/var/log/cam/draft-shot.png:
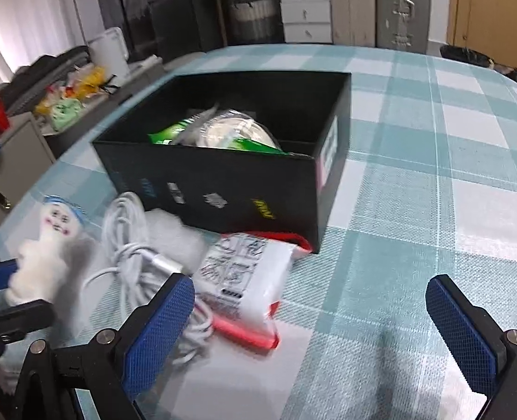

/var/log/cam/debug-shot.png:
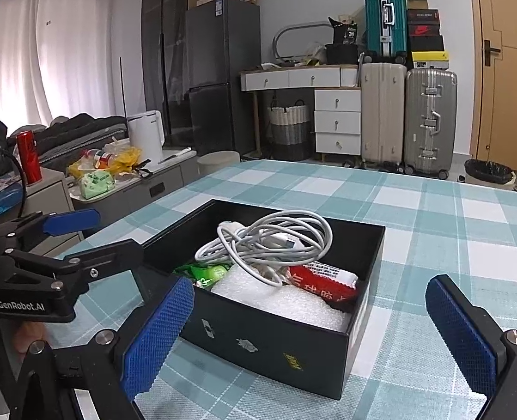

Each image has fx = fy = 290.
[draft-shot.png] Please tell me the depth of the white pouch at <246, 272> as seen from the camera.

About 15cm.

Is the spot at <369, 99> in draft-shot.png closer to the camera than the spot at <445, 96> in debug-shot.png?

Yes.

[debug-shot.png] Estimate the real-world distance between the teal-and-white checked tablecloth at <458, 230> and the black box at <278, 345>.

About 31cm.

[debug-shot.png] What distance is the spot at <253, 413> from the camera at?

About 15cm.

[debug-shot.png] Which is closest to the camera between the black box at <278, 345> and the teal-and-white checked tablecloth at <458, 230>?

The black box.

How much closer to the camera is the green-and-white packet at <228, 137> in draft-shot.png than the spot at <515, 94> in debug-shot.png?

115cm.

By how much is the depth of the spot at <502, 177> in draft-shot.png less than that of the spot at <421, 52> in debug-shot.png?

124cm.

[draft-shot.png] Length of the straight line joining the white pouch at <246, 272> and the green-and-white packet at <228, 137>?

About 11cm.

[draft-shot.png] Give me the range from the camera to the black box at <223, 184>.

About 16cm.

